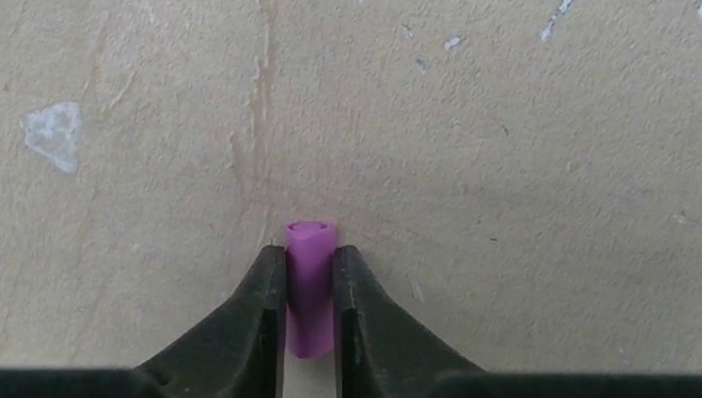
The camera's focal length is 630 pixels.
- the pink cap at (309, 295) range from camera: 0.146 meters
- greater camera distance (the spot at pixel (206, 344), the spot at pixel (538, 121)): the spot at pixel (538, 121)
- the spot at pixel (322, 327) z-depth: 0.149 meters
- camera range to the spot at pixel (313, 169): 0.148 meters
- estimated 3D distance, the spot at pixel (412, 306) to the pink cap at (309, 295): 0.026 meters
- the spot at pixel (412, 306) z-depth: 0.153 meters
